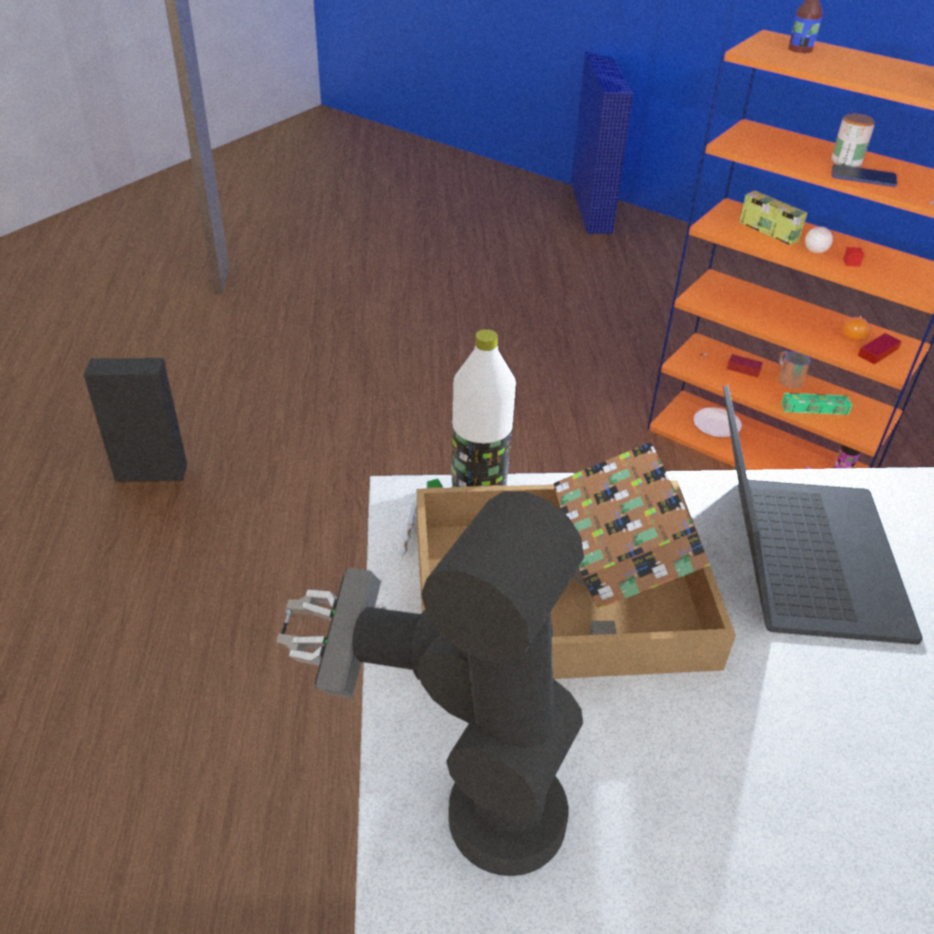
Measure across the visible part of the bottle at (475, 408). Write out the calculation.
Actual size ≈ 8.4 cm
Edge pixels: (453, 408), (511, 409)
Apparent size = √((511 - 453)² + (409 - 408)²) = 58 px
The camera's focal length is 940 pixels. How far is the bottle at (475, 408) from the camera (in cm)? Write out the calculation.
Distance = focal length × actual size / apparent size = 940 × 8.4 / 58 = 136.1 cm
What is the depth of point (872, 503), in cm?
149.9
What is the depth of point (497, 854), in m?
1.022
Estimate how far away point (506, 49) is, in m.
4.173
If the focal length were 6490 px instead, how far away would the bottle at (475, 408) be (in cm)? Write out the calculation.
Distance = focal length × actual size / apparent size = 6490 × 8.4 / 58 = 939.9 cm
